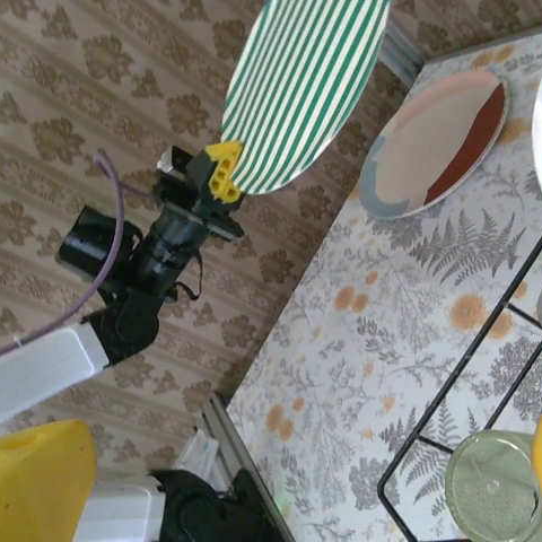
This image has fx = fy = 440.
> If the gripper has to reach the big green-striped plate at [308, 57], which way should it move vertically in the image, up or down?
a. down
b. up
b. up
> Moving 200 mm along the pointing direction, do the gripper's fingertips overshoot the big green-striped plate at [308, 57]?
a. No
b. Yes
a. No
